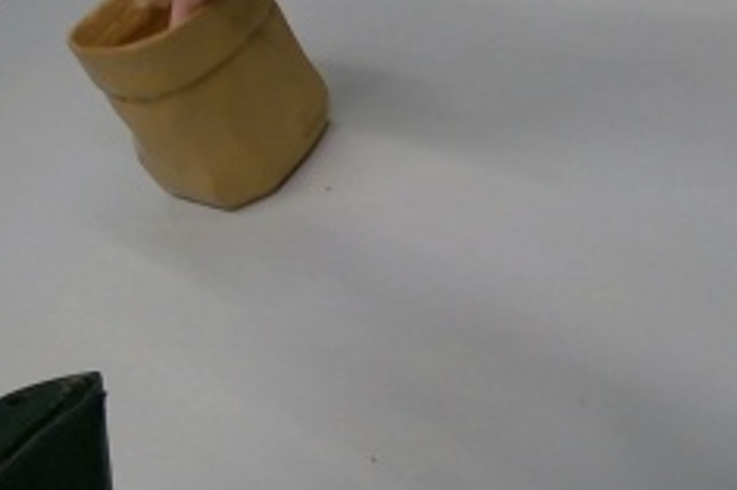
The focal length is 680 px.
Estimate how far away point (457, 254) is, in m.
0.234
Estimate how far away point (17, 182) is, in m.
0.354
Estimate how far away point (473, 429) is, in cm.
19.2
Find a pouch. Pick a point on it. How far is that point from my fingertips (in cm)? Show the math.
Where the fingertips would meet: at (423, 395), depth ≈ 11.2 cm
Pouch: at (207, 101), depth ≈ 24.5 cm
Forward = object depth - fingertip depth = 24.5 - 11.2 = 13.3 cm
Right of the fingertips ≈ -6.7 cm
Down from the fingertips ≈ -9.7 cm
Total distance = sqrt(forward^2 + right^2 + down^2) = sqrt(13.3^2 + (-6.7)^2 + (-9.7)^2) = 17.8 cm
